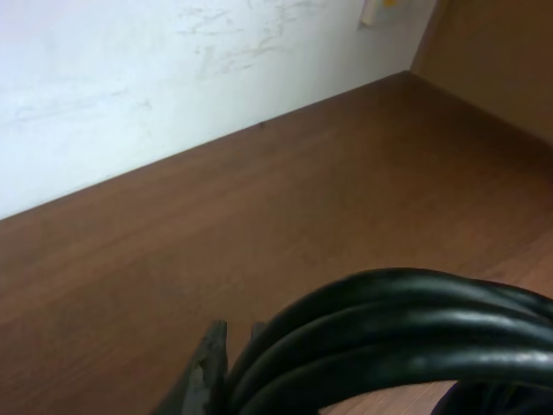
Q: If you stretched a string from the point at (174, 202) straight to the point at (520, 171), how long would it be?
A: Roughly 22.5 inches.
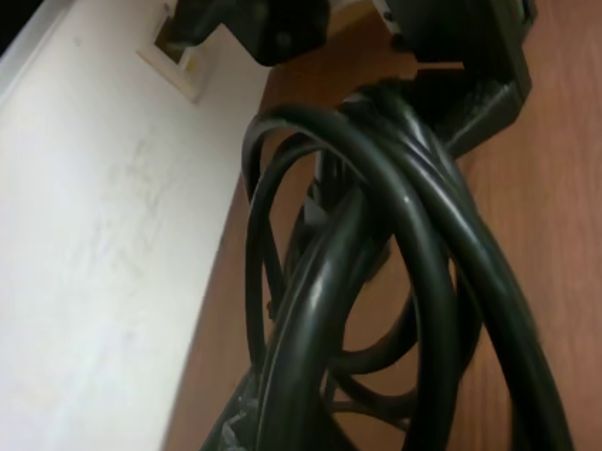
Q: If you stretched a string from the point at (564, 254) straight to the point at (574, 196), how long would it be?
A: Roughly 2.4 inches.
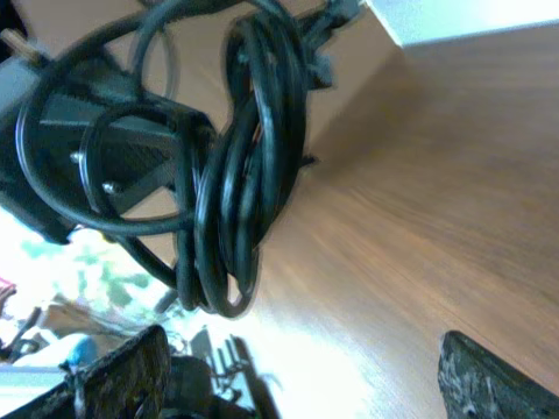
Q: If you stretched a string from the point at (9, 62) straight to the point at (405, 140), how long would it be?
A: Roughly 23.8 inches.
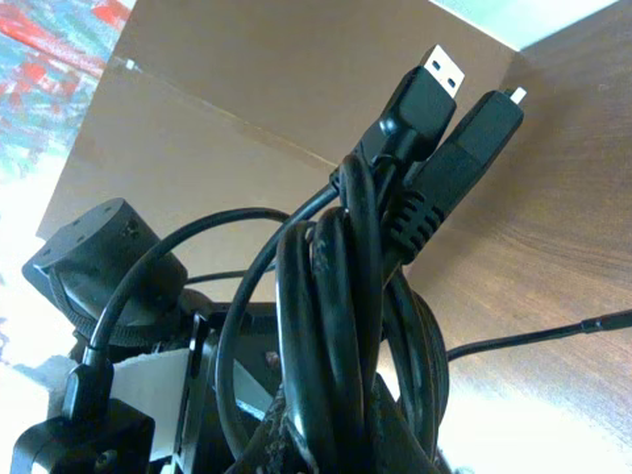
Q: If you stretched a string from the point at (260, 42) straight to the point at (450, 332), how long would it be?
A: Roughly 26.7 inches.
